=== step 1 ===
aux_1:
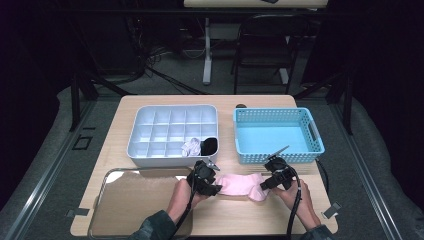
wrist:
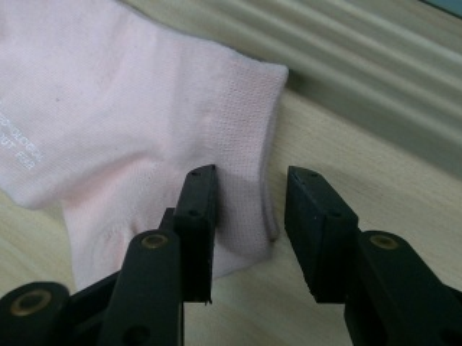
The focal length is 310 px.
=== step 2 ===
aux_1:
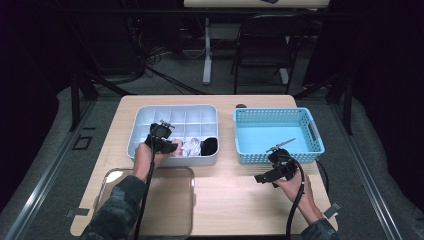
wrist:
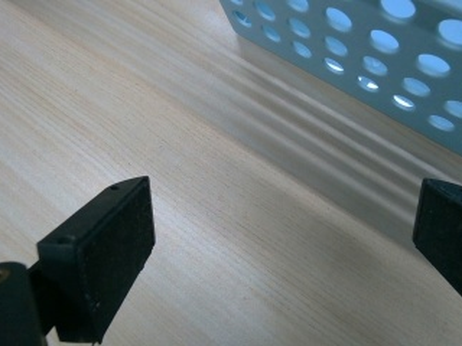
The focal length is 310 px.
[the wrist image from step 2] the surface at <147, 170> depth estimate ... 0.161 m
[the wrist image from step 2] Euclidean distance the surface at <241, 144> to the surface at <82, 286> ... 0.100 m
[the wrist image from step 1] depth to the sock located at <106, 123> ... 0.103 m
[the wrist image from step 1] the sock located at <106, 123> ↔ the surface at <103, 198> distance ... 0.025 m
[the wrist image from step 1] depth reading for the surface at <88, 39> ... 0.120 m
